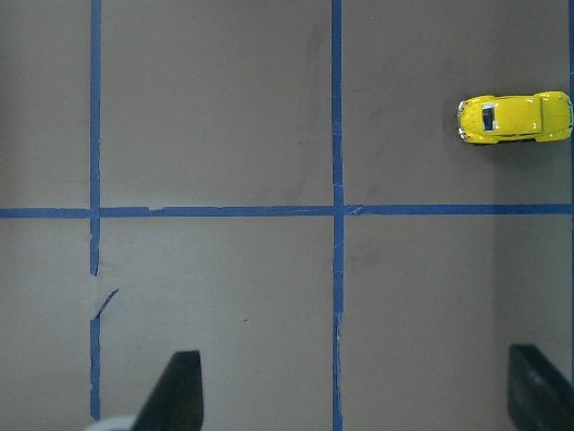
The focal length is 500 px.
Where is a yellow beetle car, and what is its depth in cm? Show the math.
Position in the image: (540, 117)
Edge pixels: (458, 122), (572, 115)
Size in the image = √((572 − 458)² + (122 − 115)²) = 114 px
Physical size ≈ 10.6 cm
Depth = focal length × physical size / size in the image = 500 × 10.6 / 114 = 46.5 cm
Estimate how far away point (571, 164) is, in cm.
50.7
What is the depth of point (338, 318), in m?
0.51
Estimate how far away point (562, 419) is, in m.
0.11
